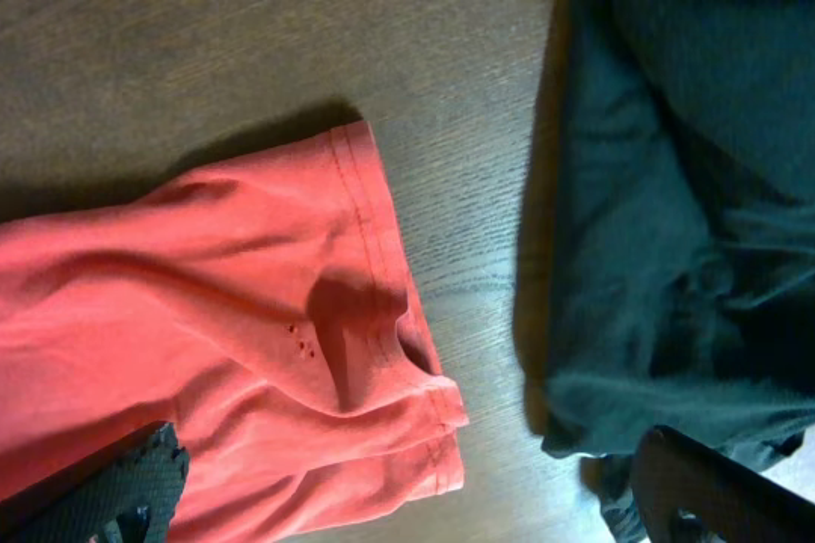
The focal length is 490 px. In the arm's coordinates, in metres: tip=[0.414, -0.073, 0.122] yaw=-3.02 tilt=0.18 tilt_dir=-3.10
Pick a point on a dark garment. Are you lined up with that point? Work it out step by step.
Dark garment: at (714, 227)
Spot straight below the gripper: (358, 234)
Error right in the picture ≈ 0.150 m
Error up in the picture ≈ 0.001 m
Picture right, in the arm's axes = (cos(yaw), sin(yaw)) = (cos(-3.02), sin(-3.02)) = (-0.993, -0.121)
Picture up, in the arm's axes = (-sin(yaw), cos(yaw)) = (0.121, -0.993)
Move = error right * picture right + error up * picture up = 0.150 * (-0.993, -0.121) + 0.001 * (0.121, -0.993) = (-0.149, -0.019) m
Target = tip + move = (0.414, -0.073) + (-0.149, -0.019) = (0.265, -0.092) m
Length of the move = sqrt((-0.149)^2 + (-0.019)^2) = 0.150 m
Lined up (within 0.02 m)? 0.150 >= 0.02, so no
